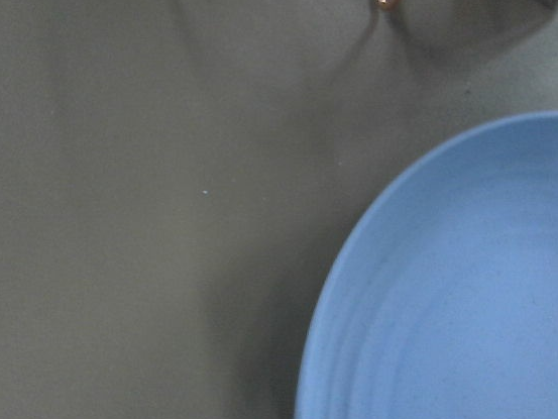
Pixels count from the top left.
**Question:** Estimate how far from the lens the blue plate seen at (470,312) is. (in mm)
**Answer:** about 182 mm

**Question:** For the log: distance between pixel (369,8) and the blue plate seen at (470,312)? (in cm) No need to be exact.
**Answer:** about 13 cm

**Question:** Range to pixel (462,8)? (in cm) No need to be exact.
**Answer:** about 20 cm

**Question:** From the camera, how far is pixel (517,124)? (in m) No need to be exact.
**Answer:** about 0.18 m

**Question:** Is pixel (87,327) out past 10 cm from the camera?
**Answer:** yes

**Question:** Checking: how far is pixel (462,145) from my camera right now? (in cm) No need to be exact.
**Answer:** about 17 cm

